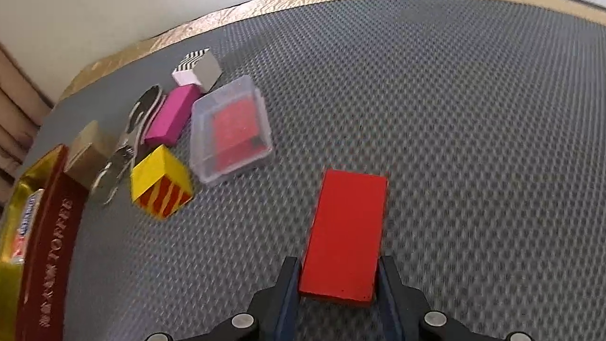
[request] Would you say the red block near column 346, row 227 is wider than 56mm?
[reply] No.
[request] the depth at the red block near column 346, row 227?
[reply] Maybe 11.9cm.
